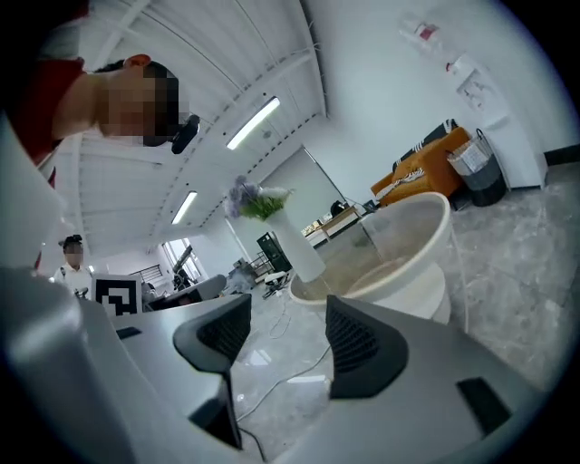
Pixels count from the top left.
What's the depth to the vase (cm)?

Roughly 38.9 centimeters.

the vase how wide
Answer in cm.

Roughly 7.4 centimeters.

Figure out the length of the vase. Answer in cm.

Roughly 22.2 centimeters.

